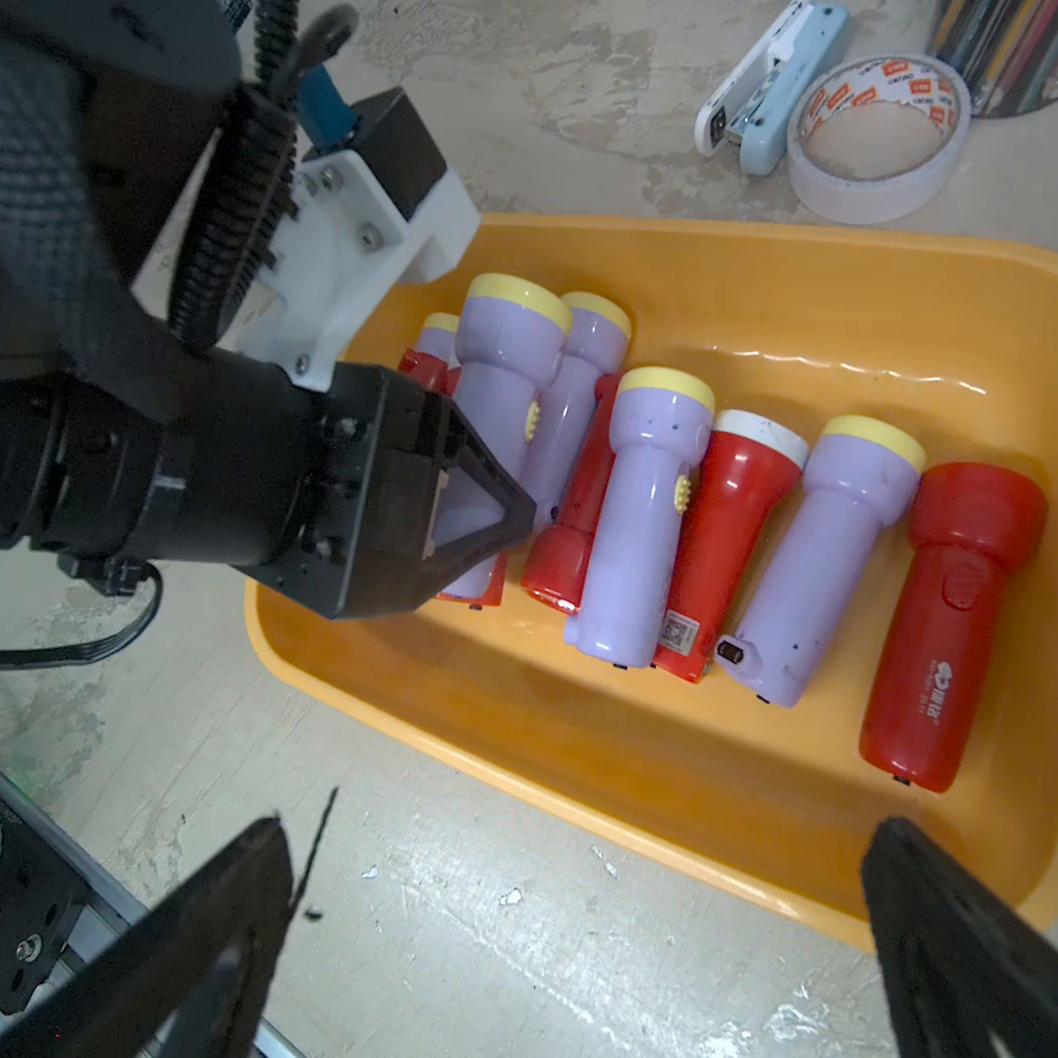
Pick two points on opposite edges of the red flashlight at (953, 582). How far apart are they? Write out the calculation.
Physical span ≈ 12.1 cm
Opposite edges: (887, 771), (995, 466)
Span in the image = sqrt((995 - 887)^2 + (771 - 466)^2) = 324 px
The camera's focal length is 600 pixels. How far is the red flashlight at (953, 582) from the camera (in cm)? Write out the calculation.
Distance = focal length * physical span / span in the image = 600 * 12.1 / 324 = 22.4 cm
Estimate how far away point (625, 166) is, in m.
0.404
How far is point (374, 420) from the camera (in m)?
0.169
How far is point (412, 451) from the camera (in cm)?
18.1
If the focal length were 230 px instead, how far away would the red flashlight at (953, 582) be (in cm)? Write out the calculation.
Distance = focal length * physical span / span in the image = 230 * 12.1 / 324 = 8.6 cm
